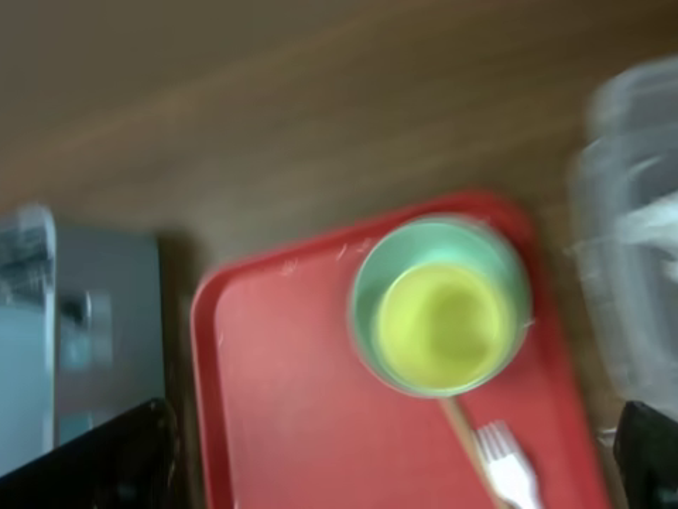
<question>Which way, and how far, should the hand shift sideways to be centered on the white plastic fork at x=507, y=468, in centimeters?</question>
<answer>Right: 7.7 centimeters.</answer>
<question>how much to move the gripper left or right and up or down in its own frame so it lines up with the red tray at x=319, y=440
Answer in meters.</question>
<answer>Left: 0.062 meters, then down: 0.217 meters.</answer>
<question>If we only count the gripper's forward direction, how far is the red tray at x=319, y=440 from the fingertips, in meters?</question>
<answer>0.198 meters.</answer>
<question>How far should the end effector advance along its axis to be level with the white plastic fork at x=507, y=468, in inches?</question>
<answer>6.1 inches.</answer>
